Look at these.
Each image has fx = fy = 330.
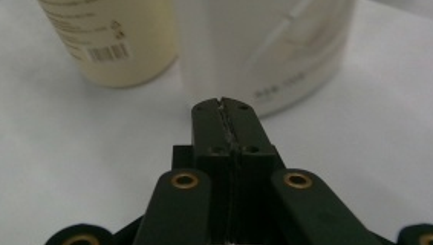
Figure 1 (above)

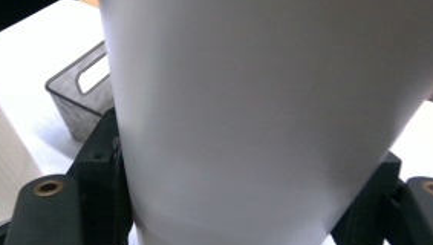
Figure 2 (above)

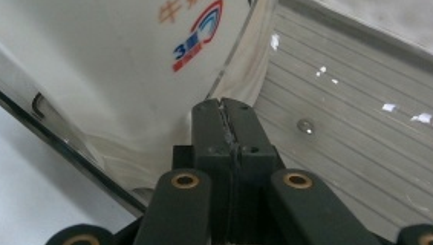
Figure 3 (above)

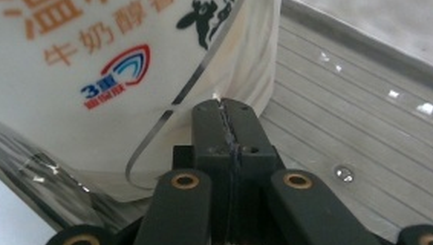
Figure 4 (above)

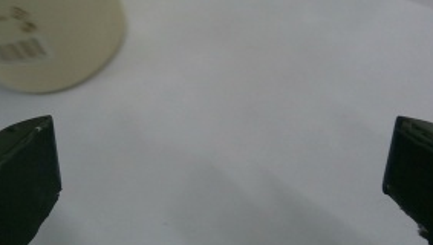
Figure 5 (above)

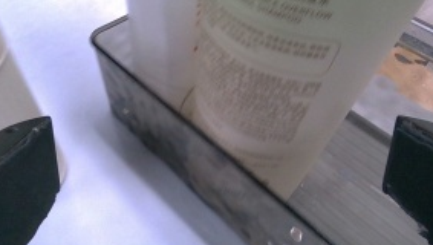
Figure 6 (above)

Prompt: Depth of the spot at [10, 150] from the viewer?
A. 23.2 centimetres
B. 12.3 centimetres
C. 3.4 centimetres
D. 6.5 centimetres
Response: D

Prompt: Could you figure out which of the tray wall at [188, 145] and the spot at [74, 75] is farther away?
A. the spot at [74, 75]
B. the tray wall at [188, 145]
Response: A

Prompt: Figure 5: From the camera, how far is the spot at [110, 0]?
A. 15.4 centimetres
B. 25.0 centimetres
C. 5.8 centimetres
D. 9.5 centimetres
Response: A

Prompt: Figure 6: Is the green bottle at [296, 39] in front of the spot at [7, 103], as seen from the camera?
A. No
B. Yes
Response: B

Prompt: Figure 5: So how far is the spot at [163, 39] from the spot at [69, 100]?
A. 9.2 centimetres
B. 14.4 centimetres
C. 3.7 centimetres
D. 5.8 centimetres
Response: D

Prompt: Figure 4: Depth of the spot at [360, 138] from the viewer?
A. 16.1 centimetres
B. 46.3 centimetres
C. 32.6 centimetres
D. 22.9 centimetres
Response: A

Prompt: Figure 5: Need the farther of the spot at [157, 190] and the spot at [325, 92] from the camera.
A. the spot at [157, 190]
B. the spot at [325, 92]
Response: B

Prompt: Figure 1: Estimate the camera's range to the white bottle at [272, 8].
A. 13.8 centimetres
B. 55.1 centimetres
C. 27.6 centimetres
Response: A

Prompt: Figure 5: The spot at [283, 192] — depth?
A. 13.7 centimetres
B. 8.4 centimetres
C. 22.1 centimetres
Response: A

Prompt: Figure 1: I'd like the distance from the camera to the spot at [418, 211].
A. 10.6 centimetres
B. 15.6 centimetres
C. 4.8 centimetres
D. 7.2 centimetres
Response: B

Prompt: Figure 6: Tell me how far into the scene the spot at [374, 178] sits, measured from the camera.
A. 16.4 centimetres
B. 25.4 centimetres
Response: B

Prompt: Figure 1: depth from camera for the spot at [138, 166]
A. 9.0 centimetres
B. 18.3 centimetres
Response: B

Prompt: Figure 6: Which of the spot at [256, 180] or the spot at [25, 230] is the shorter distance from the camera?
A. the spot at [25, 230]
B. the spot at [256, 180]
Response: A

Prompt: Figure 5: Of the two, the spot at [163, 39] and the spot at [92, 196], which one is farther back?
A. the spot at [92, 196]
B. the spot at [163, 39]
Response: B

